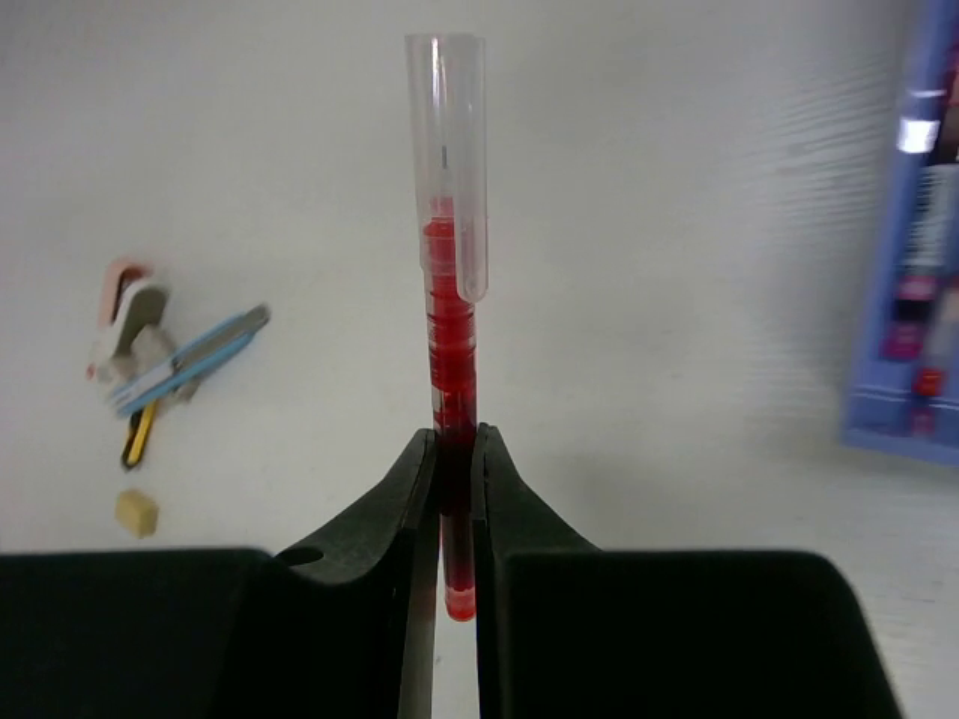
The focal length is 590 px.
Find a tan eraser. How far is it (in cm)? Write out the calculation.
Location: (138, 513)
Edge pixels: (137, 490), (137, 537)
Size in pixels = 537 − 490 = 47 px
Real size ≈ 3.5 cm
Depth = focal length × real size ÷ size in pixels = 590 × 3.5 ÷ 47 = 43.9 cm
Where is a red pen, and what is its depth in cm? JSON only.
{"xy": [457, 213], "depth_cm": 10.8}
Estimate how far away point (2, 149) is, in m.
0.52
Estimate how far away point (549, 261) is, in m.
0.26
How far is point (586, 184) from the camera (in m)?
0.24
